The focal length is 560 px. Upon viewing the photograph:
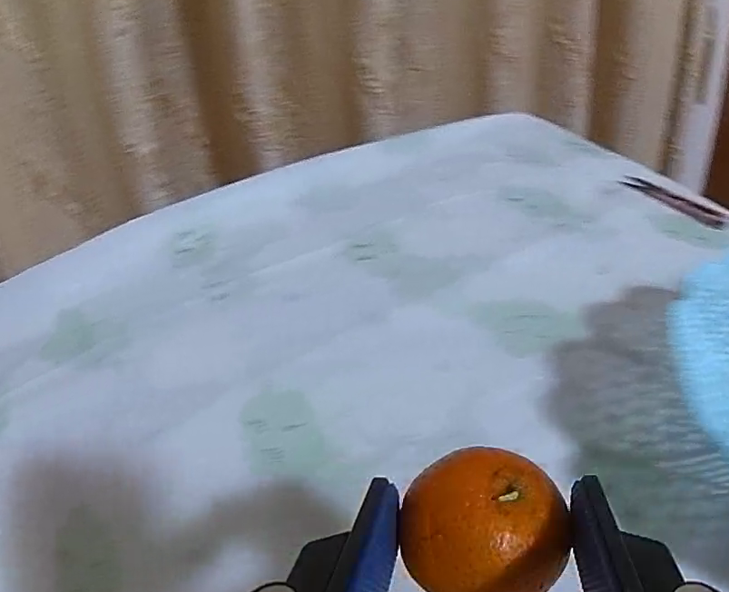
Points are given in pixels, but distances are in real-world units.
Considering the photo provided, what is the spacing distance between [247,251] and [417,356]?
17.4 centimetres

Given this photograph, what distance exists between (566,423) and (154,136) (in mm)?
509

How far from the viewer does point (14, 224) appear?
57.2cm

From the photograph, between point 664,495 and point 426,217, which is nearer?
point 664,495

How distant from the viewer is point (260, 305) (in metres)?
0.36

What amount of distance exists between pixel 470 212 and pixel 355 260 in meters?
0.10

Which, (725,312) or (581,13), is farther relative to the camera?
(581,13)

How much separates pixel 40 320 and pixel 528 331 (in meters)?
0.36

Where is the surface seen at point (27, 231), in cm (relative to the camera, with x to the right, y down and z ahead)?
(-42.1, -8.7, 59.6)

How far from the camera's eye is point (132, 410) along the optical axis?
0.30m

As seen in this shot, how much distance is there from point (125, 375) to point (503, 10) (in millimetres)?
691

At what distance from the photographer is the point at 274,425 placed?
0.28 meters

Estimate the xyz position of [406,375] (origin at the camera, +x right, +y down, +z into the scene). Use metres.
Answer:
(0.022, 0.042, 0.294)

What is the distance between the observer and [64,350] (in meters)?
0.35

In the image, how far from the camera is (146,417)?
0.29 meters

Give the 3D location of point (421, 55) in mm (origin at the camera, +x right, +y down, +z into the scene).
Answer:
(72, -362, 784)

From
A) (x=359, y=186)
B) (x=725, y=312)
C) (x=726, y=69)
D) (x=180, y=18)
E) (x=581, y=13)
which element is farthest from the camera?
(x=726, y=69)

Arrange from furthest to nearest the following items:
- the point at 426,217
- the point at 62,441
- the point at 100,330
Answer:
the point at 426,217, the point at 100,330, the point at 62,441

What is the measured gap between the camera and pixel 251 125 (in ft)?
2.02

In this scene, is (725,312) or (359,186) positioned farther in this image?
(359,186)

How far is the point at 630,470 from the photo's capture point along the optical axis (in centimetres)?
22.4

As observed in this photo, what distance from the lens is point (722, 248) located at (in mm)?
355

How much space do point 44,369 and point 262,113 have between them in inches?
15.06
